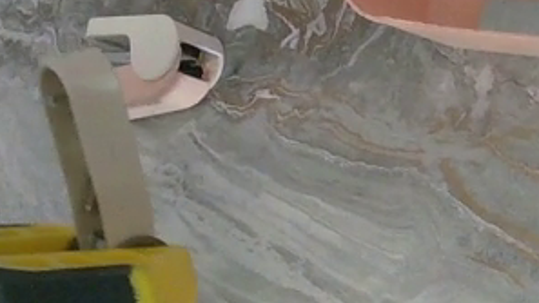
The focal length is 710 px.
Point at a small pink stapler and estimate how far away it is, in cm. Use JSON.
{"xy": [169, 66], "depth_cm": 26.2}
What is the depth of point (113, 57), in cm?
29.4
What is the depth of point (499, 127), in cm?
20.7
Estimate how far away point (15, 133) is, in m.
0.362
